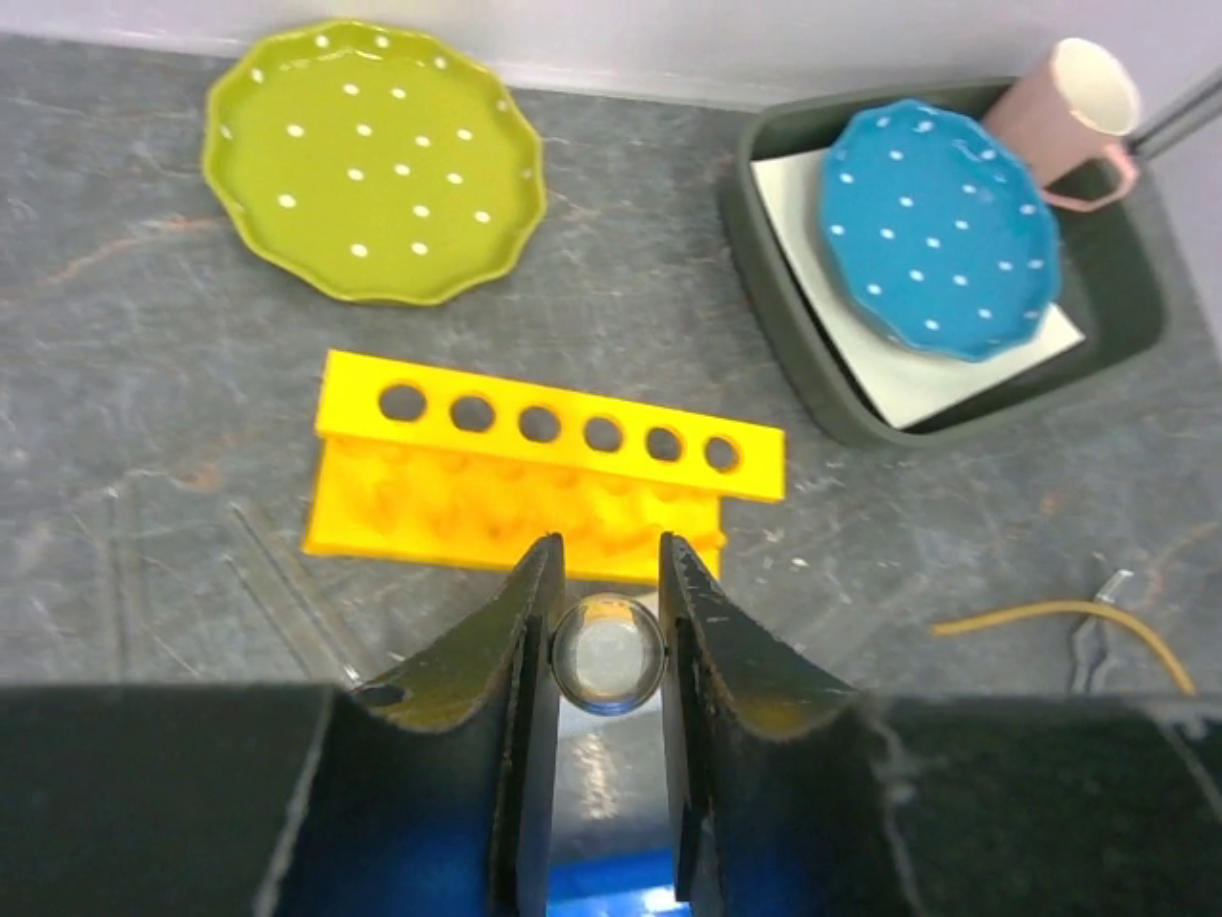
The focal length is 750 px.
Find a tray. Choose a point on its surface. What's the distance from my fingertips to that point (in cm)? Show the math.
Where the fingertips would meet: at (613, 554), depth ~ 14.9 cm
Tray: at (375, 163), depth ~ 45.6 cm
Forward = object depth - fingertip depth = 45.6 - 14.9 = 30.7 cm
Right of the fingertips ~ -14.9 cm
Down from the fingertips ~ -20.1 cm
Straight-line distance = sqrt(forward**2 + right**2 + down**2) = sqrt(30.7**2 + (-14.9)**2 + (-20.1)**2) = 39.6 cm
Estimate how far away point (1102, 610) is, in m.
0.548
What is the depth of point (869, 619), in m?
0.490
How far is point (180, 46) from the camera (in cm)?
44.7
